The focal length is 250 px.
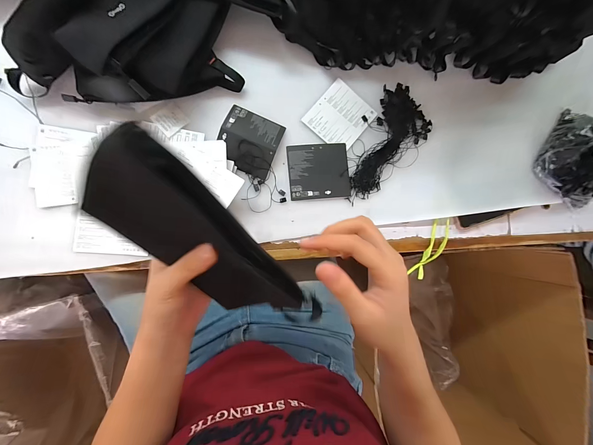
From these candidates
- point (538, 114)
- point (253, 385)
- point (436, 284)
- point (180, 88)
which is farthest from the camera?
point (436, 284)

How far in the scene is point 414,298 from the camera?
1.067 m

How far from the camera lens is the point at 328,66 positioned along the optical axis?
1.382 feet

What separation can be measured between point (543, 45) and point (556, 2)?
7.9 cm

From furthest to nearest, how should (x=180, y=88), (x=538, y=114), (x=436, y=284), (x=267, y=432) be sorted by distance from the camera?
(x=436, y=284) → (x=538, y=114) → (x=180, y=88) → (x=267, y=432)

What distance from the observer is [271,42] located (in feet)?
1.360

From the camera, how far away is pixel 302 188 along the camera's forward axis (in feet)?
1.325

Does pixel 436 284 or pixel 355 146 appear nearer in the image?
pixel 355 146

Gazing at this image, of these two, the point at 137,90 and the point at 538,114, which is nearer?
the point at 137,90

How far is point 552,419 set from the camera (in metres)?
0.785

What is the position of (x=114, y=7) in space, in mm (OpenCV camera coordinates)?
(-238, -282, 328)

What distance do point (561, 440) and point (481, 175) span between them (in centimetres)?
96.6

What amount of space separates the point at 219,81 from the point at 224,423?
437 millimetres

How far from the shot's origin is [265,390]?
0.291 meters

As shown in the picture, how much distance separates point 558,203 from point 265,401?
598mm

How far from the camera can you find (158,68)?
0.321 m

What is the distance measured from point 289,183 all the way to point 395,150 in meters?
0.188

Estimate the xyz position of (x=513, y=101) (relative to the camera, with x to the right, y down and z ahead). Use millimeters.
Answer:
(405, -225, 467)

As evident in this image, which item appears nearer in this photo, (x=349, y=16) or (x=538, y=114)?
(x=349, y=16)

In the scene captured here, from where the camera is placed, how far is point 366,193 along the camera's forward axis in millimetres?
416

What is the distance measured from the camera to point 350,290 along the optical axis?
19.6 cm

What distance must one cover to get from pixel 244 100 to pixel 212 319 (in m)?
0.365

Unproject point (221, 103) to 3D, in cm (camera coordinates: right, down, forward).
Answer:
(-11.9, -18.8, 39.5)
